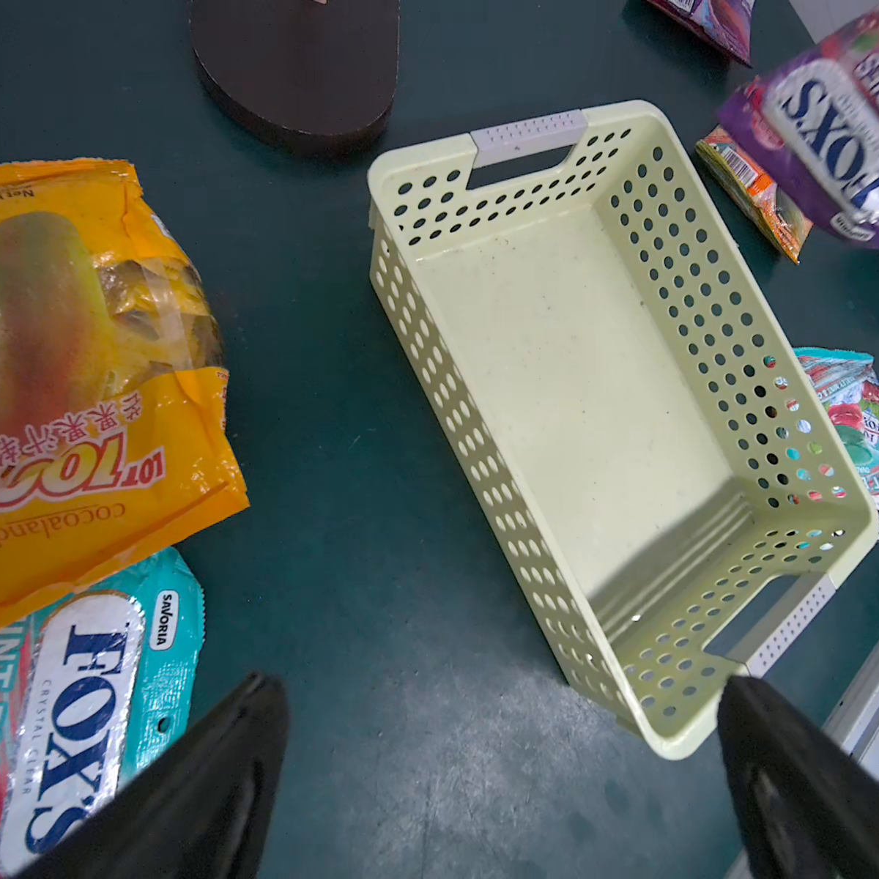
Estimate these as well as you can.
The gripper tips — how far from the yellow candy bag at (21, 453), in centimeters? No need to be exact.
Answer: Roughly 21 cm.
